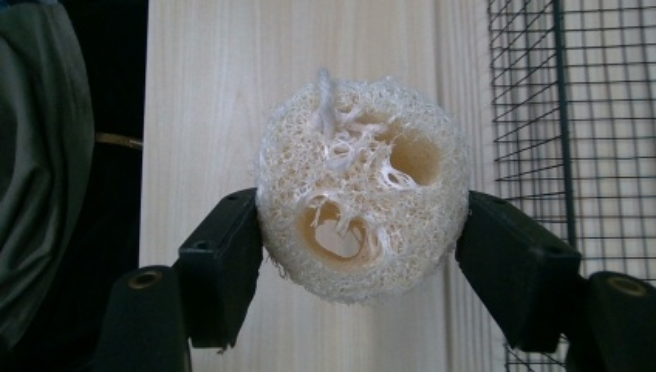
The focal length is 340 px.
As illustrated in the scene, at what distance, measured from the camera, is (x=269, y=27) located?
0.793ft

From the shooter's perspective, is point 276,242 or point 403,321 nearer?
point 276,242

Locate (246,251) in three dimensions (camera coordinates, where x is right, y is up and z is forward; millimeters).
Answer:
(-20, -16, 83)

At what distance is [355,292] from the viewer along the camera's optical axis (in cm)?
8.4

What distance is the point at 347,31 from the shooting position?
23.9 cm

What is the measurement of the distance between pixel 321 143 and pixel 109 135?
0.344 metres

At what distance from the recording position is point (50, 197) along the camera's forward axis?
11.82 inches

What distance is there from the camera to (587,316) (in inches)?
2.42

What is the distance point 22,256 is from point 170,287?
0.329m

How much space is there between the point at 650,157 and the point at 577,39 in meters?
0.093

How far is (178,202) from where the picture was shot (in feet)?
0.761

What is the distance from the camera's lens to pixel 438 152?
8.4cm

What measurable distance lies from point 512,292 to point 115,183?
14.53 inches

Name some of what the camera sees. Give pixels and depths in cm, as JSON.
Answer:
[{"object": "pale round loofah slice", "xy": [359, 202], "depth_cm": 8.3}]

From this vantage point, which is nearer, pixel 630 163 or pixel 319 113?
pixel 319 113

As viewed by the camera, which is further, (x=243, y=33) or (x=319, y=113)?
(x=243, y=33)

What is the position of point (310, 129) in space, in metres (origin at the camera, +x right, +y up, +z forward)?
(-0.004, 0.014, 0.084)

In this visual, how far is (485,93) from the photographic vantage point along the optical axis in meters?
0.231
